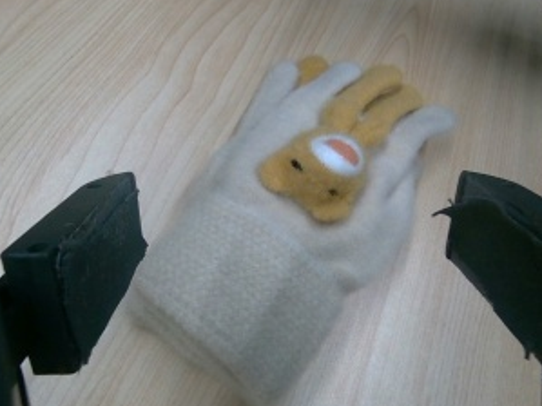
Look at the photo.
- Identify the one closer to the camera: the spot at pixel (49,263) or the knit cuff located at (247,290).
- the spot at pixel (49,263)
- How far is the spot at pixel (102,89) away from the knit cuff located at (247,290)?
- 5.9 inches
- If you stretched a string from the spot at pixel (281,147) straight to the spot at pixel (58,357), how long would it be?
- 4.6 inches
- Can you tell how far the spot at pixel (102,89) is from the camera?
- 8.8 inches
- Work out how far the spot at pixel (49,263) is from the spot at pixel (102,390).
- 4.4 inches
